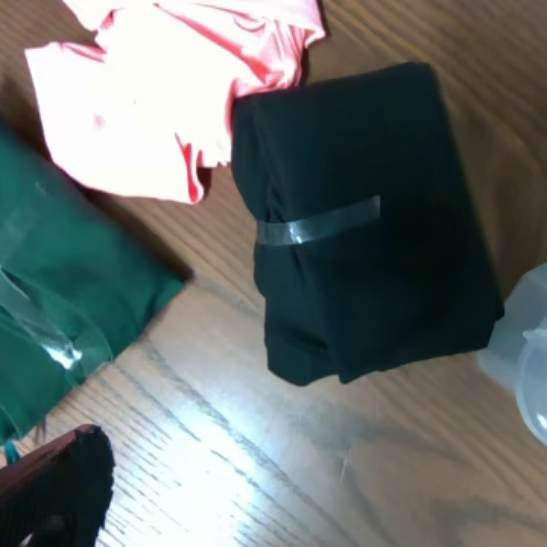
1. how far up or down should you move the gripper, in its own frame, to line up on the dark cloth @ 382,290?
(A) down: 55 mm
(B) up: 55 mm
(A)
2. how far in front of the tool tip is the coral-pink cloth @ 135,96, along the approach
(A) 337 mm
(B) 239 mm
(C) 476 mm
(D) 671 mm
(B)
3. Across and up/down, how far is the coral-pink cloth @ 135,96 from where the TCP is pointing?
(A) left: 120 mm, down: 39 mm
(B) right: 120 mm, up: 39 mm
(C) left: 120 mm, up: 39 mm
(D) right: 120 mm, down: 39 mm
(C)
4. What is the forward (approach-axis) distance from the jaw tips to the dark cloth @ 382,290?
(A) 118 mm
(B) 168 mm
(B)
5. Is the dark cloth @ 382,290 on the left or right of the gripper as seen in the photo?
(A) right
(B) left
(A)
